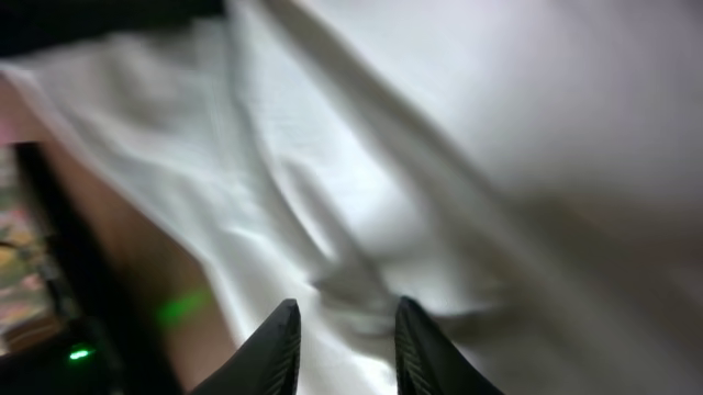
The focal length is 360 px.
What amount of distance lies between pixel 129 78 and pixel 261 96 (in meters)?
0.098

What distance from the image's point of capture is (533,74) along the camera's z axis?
0.221ft

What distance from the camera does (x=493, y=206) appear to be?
3.09 inches

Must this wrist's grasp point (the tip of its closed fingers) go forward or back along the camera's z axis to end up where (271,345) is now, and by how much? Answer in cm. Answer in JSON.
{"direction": "back", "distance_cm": 2.7}

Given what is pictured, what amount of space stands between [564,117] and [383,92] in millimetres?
39

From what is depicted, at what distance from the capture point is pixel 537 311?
0.257 feet

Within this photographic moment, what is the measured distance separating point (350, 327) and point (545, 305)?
59mm

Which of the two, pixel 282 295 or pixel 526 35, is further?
pixel 282 295

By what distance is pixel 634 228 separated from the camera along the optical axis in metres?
0.064

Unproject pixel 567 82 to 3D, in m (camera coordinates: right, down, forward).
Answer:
(0.040, -0.021, 0.065)

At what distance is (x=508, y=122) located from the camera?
0.072 m

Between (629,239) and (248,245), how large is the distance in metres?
0.116

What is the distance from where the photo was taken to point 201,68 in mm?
130

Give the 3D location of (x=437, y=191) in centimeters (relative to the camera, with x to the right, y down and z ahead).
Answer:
(2.1, -0.1, 8.5)

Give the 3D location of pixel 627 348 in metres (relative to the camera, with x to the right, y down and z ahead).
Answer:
(0.055, 0.030, 0.069)

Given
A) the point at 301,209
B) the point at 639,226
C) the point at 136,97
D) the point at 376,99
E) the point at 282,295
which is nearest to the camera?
the point at 639,226

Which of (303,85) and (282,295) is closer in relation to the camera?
(303,85)

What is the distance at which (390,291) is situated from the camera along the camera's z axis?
0.327ft

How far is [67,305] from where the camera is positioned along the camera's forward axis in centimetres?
26.3

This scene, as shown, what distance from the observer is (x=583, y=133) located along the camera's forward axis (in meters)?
0.065

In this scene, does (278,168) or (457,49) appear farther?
(278,168)

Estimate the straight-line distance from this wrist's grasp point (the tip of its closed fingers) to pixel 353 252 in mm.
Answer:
20

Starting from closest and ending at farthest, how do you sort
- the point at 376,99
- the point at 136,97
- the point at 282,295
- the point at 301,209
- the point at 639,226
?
the point at 639,226 → the point at 376,99 → the point at 301,209 → the point at 282,295 → the point at 136,97

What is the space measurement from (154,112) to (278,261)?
0.312 feet

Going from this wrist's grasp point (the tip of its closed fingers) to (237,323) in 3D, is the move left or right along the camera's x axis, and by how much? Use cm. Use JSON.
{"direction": "left", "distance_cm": 4.9}

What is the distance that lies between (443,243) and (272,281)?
0.072m

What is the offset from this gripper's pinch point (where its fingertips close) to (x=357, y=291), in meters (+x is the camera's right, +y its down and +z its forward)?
(0.003, -0.006, 0.012)
